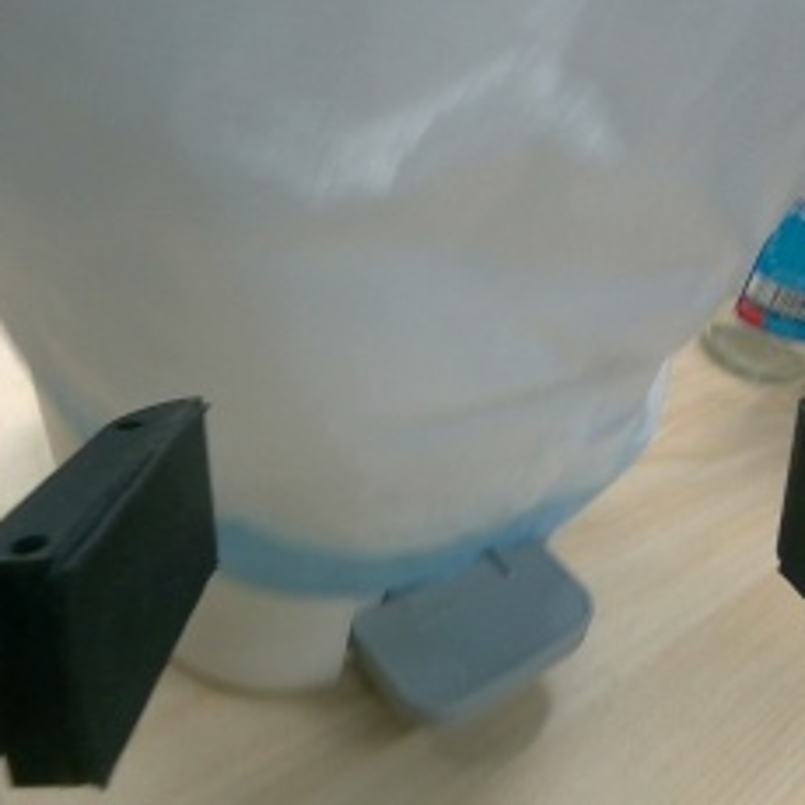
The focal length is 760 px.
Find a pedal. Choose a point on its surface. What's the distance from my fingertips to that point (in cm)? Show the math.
Where the fingertips would meet: at (502, 435), depth ≈ 11.4 cm
Pedal: at (470, 628), depth ≈ 21.4 cm
Forward = object depth - fingertip depth = 21.4 - 11.4 = 10.0 cm
Right of the fingertips ≈ 0.0 cm
Down from the fingertips ≈ 6.1 cm
Total distance = √(forward² + right² + down²) = √(10.0² + 0.0² + 6.1²) = 11.7 cm
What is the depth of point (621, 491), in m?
0.319
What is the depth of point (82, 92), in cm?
9.8
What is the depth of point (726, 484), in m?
0.333
